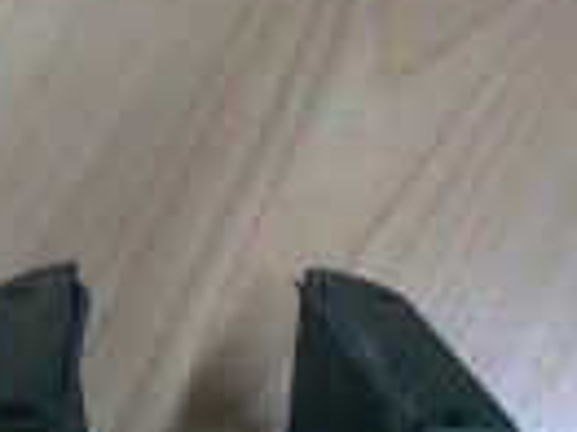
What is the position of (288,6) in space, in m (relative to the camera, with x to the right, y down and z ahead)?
(-0.001, -0.030, 0.145)

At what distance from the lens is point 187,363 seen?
0.113 metres

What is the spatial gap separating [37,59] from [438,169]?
0.056 m

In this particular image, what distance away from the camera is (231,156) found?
0.426ft

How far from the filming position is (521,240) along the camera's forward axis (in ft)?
0.436

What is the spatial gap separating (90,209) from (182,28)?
3.3 cm

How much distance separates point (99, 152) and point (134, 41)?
1.9cm

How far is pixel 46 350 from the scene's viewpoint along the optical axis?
7.8 centimetres

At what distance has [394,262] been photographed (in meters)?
0.127

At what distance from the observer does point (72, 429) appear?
0.257 feet

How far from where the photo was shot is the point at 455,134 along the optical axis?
14.0 centimetres

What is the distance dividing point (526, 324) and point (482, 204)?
0.017m

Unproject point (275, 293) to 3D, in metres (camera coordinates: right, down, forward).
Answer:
(-0.002, 0.010, 0.121)

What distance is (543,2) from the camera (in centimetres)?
15.6

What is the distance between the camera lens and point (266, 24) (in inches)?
5.62

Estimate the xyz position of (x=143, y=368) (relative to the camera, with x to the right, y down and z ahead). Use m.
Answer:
(-0.017, 0.018, 0.112)
